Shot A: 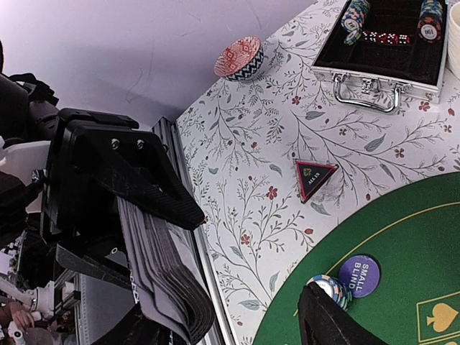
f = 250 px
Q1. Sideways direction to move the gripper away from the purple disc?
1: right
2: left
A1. 2: left

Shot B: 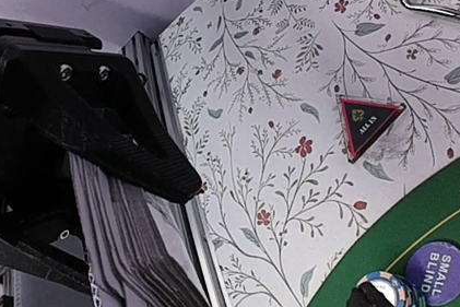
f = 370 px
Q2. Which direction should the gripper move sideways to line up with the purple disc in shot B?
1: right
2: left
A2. 1: right

